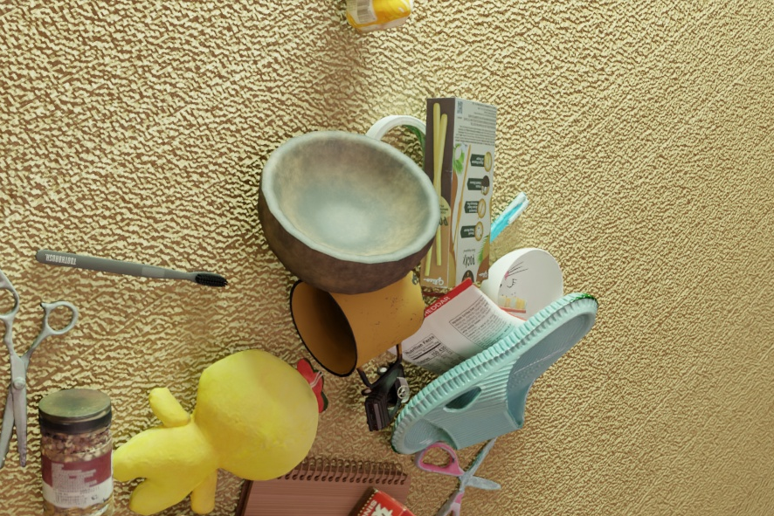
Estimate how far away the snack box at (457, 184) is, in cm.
83.5
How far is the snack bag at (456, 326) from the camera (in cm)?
87.4
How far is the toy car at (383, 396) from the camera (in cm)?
84.7
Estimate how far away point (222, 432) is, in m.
0.681
